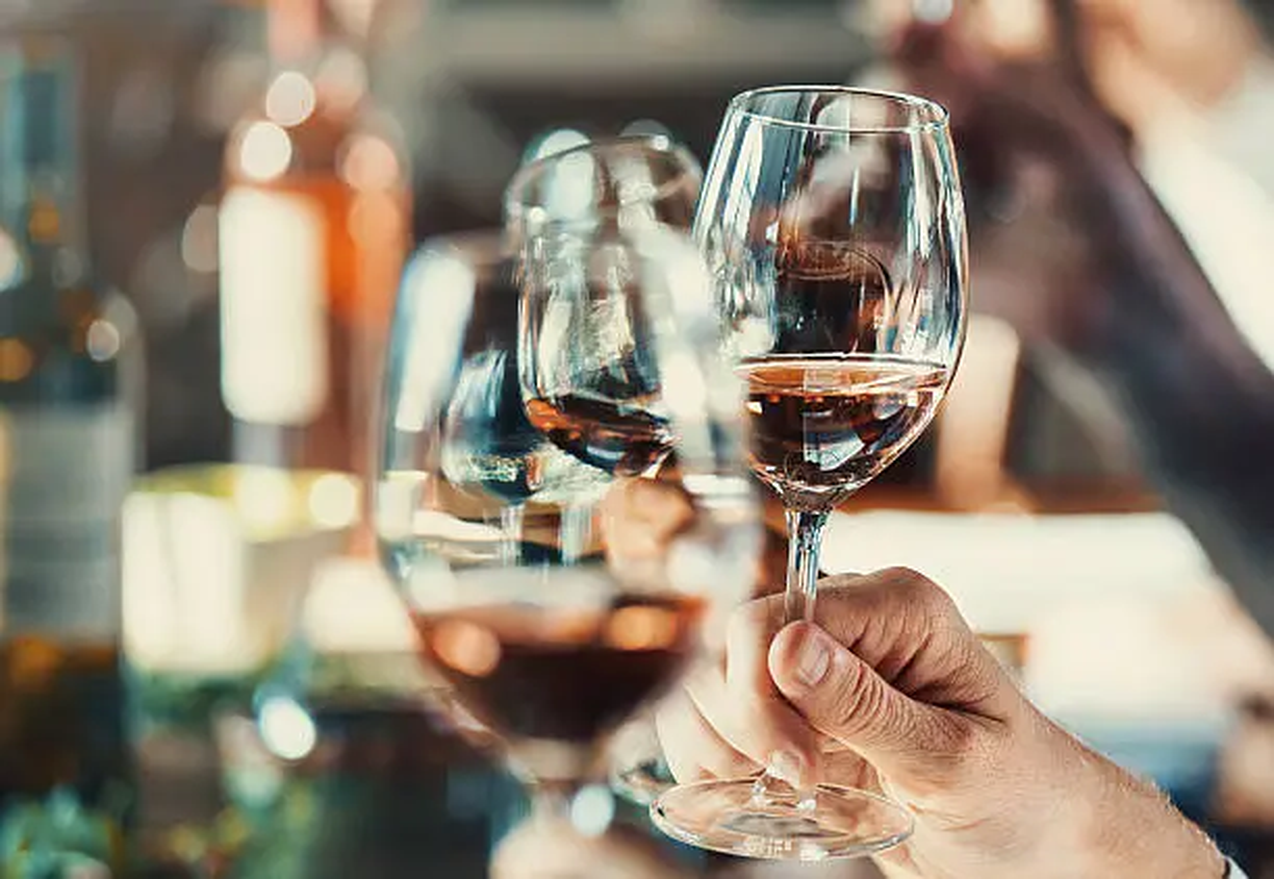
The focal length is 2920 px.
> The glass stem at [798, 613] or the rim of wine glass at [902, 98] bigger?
glass stem
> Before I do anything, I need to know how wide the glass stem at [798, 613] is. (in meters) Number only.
0.008
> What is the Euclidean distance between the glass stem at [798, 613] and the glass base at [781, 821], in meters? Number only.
0.071
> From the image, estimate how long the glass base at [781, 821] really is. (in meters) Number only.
0.073
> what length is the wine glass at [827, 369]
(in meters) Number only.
0.206
